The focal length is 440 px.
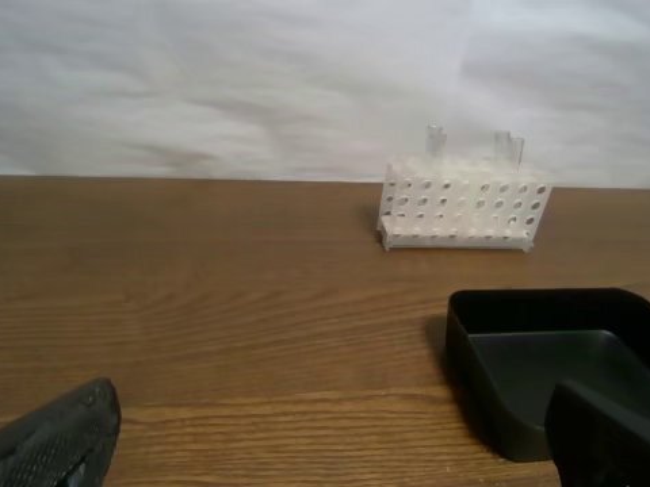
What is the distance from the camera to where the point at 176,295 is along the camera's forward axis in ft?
1.318

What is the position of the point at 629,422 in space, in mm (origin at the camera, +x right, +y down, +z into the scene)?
(51, 30, 73)

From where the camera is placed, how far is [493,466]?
0.279 meters

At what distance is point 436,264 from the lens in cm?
48.1

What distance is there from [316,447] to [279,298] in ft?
0.509

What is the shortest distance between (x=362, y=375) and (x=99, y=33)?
48.2 centimetres

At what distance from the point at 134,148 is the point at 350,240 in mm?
315

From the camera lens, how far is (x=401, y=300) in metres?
0.420

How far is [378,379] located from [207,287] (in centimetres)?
18.2

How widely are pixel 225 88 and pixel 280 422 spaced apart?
425 mm

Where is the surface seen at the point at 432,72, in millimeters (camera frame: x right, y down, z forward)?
(144, -230, 587)

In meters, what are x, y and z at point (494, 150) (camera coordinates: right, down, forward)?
(0.255, -0.139, 0.654)

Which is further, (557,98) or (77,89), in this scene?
(557,98)

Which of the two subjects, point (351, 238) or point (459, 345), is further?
point (351, 238)

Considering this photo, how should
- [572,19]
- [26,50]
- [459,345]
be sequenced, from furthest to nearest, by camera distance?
[572,19]
[26,50]
[459,345]

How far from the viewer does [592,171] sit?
27.77 inches

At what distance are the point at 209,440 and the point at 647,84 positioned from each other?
2.467 feet

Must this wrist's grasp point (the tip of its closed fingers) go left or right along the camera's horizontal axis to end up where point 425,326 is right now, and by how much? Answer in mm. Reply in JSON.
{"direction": "right", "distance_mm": 89}

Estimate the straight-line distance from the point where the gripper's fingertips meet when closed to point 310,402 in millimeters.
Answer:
228

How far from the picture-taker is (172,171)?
0.607 meters

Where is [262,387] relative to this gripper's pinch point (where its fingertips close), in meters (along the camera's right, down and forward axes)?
(-0.047, 0.069, 0.223)

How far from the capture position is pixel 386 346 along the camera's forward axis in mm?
365

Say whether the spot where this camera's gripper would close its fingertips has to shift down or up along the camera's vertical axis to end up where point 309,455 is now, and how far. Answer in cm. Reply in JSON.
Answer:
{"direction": "down", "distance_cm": 9.8}

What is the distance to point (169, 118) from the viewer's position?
57.0 centimetres

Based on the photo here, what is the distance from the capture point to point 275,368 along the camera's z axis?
33.6 centimetres

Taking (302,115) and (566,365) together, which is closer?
(566,365)

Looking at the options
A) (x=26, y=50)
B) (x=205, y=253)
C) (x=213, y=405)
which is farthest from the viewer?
(x=26, y=50)
